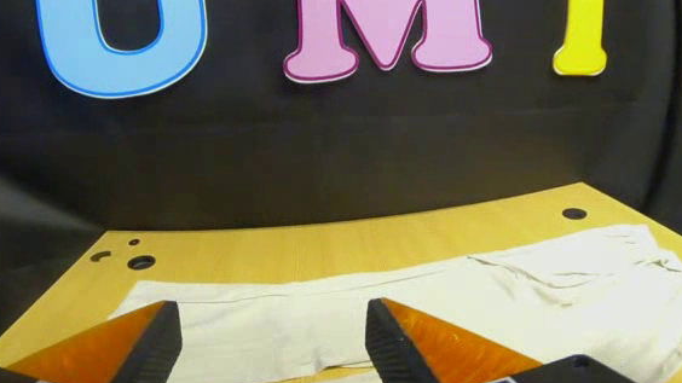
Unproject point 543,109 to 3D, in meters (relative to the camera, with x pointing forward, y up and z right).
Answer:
(0.677, 0.163, 0.407)

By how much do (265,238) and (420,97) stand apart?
1.332 ft

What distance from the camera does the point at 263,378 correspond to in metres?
0.395

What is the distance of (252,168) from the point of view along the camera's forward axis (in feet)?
2.163

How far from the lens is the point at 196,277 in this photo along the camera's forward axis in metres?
0.604

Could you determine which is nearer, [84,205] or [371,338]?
[371,338]

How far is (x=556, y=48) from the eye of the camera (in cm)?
60.9

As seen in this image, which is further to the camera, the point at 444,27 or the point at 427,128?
the point at 427,128

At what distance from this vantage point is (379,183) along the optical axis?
705mm

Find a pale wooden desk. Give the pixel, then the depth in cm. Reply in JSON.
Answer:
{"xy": [345, 249], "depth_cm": 68.2}

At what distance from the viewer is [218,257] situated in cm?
66.6

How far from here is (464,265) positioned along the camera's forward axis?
585mm

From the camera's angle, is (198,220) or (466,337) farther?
(198,220)

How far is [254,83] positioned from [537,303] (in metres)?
0.554

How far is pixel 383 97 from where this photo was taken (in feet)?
2.000

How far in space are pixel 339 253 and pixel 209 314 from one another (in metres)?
0.255

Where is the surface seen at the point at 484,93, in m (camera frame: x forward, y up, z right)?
(0.635, 0.184, 0.260)

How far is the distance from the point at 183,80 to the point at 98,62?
145 millimetres
